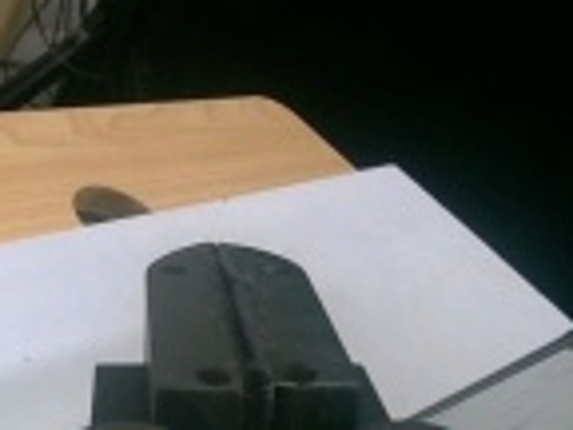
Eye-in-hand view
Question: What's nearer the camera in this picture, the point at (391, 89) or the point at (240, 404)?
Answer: The point at (240, 404)

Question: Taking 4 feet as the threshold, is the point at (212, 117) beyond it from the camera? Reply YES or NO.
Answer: NO

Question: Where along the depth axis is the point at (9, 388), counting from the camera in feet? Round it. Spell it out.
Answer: One foot

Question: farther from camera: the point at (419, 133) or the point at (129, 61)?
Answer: The point at (129, 61)

